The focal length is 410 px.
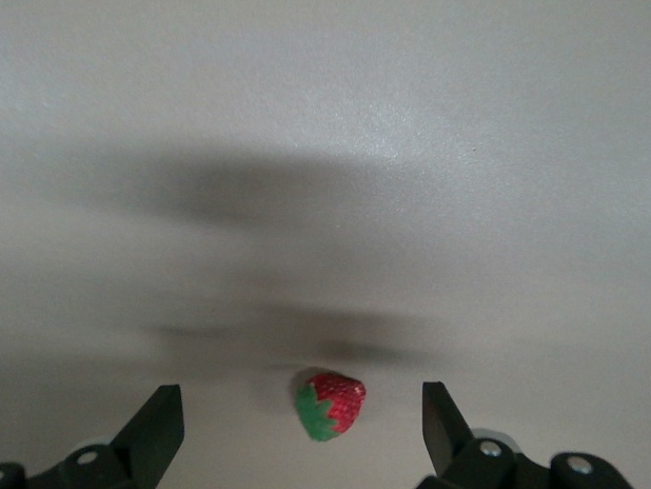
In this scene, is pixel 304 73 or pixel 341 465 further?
pixel 341 465

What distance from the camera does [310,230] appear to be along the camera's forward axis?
203mm

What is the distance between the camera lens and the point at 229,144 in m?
0.194

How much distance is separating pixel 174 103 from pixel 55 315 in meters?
0.127

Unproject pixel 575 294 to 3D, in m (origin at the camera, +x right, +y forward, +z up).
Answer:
(0.131, 0.210, -0.026)

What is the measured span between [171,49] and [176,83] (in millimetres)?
15

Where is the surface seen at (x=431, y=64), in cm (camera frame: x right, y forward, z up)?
(4.9, 18.7, 8.3)

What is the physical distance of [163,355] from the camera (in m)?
0.218

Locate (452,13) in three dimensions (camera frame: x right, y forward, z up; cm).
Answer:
(5.7, 18.2, 10.5)

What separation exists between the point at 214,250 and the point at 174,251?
0.020m

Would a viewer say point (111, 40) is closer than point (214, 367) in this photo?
Yes

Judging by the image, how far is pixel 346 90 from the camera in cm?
18.9

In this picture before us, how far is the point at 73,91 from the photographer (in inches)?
7.46

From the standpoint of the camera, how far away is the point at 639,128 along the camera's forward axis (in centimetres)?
19.2

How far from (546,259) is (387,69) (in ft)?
0.407

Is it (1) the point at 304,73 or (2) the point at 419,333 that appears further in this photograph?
(2) the point at 419,333

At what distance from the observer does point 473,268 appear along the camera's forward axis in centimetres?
20.7

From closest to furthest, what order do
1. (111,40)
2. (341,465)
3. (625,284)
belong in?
1. (111,40)
2. (625,284)
3. (341,465)

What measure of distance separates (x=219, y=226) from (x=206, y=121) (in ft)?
0.164

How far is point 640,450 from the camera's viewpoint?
228mm

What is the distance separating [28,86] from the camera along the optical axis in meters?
0.189

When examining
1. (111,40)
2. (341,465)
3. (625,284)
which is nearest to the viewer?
(111,40)

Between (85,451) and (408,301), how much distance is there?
15.1cm
